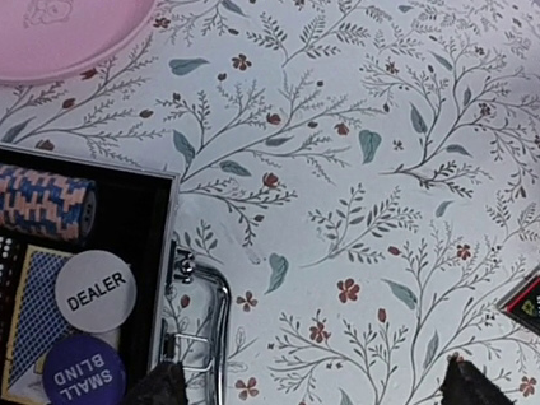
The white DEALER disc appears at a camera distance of 20.9 centimetres.
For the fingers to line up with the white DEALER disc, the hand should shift 11.8 centimetres left.
